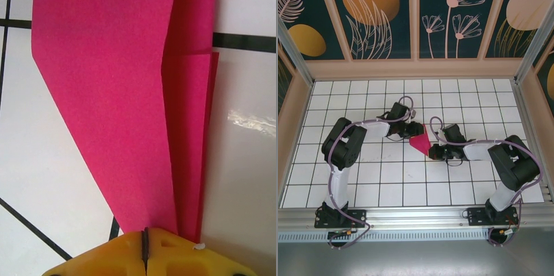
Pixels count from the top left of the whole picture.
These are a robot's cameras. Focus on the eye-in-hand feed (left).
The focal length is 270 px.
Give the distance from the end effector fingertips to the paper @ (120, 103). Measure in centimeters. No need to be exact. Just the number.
5
